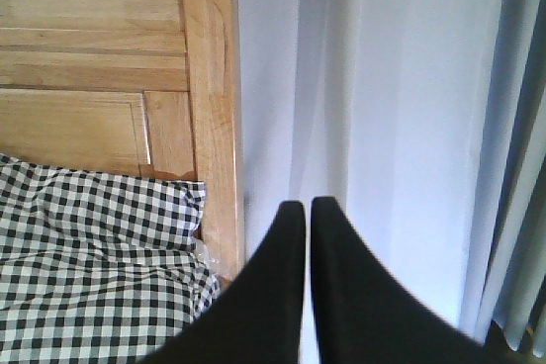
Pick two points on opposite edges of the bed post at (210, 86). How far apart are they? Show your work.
Real size ≈ 6.4 cm
Edge pixels: (190, 87), (238, 85)
Size in pixels = √((238 - 190)² + (87 - 85)²) = 48 px
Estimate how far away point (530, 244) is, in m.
1.057
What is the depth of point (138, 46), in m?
0.647
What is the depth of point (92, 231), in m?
0.660
